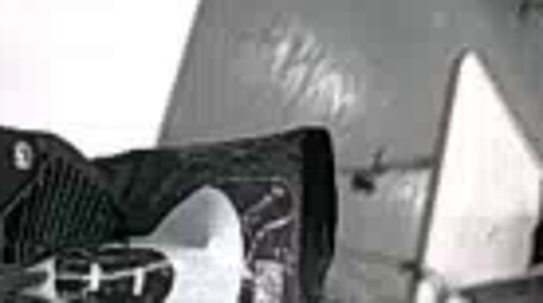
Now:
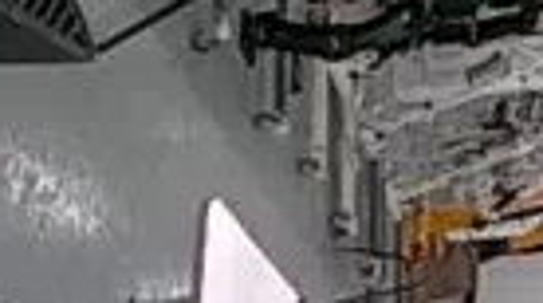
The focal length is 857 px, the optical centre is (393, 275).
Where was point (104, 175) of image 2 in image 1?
[361, 46]
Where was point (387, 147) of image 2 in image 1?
out of view
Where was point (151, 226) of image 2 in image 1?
[405, 102]
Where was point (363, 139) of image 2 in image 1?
out of view
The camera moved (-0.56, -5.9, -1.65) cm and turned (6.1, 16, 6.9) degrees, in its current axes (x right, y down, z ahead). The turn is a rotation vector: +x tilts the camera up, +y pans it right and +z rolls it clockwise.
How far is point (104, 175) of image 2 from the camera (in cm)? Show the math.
Same point in image 1: (361, 46)
Lens distortion: small
With the camera's turn undone = (361, 46) rotated by (-6.1, -16, -6.9) degrees = (93, 152)
Parallax in y = 152 - 175 = -23 px
Pixels from centre = 152 - 275 = -123 px
Depth = (focal length · move down - pixels from centre · move ahead) / parallax = (857 · (-5.9) - (-123) · (-1.65)) / (-23) = (-5056.3 - 202.95) / (-23) = -5259.25 / (-23) = 228.7 cm
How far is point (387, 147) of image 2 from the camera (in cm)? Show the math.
Same point in image 1: out of view, so can't triangulate
Estimated depth ≈ 549.3 cm
